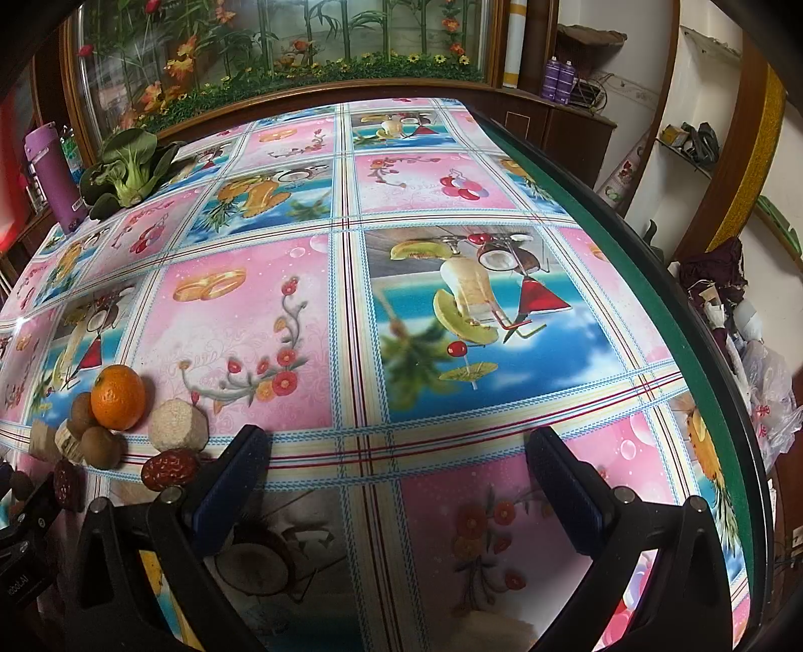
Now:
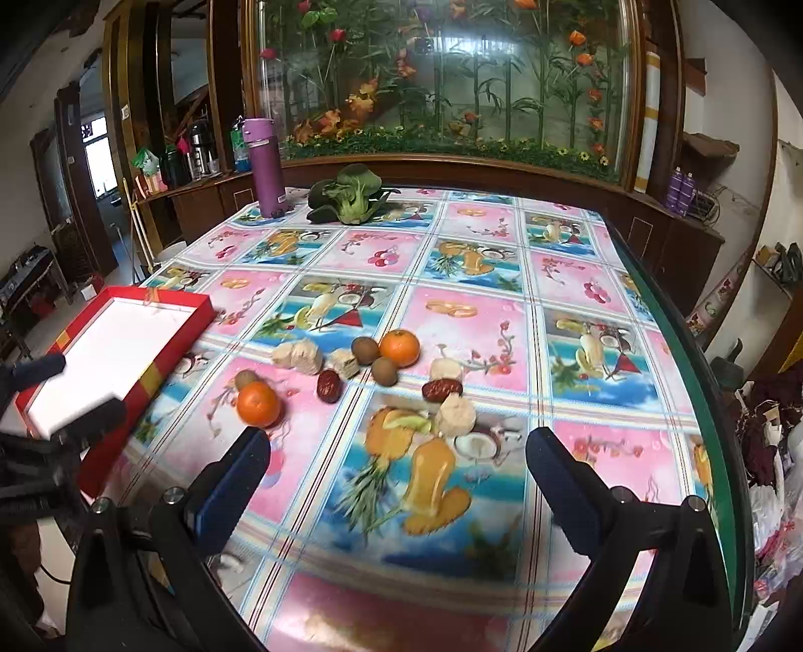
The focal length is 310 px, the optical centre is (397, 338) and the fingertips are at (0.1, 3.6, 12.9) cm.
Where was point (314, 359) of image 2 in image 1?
[45, 447]
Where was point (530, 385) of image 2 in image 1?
[339, 407]
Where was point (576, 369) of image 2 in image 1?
[438, 337]
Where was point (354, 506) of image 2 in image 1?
out of view
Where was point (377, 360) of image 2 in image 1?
[85, 434]
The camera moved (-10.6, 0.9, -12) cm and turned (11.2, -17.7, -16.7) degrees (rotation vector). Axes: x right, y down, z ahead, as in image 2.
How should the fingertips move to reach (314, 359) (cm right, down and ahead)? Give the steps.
Match in image 1: (45, 447)
Lens distortion: too large to triangulate
Depth ~ 23.7 cm
Right of the camera ~ -6.6 cm
Down from the camera ~ 1.7 cm
Offset = (right, down, depth) - fingertips = (-6.6, 1.7, 23.7) - (0.1, 3.6, 12.9) = (-6.7, -1.9, 10.8) cm
Would the fingertips close on that exact spot? no
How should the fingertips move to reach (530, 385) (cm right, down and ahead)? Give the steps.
Match in image 1: (339, 407)
Lens distortion: too large to triangulate
Depth ~ 23.4 cm
Right of the camera ~ 10.8 cm
Down from the camera ~ 3.9 cm
Offset = (right, down, depth) - fingertips = (10.8, 3.9, 23.4) - (0.1, 3.6, 12.9) = (10.7, 0.3, 10.5) cm
Would the fingertips close on that exact spot? no
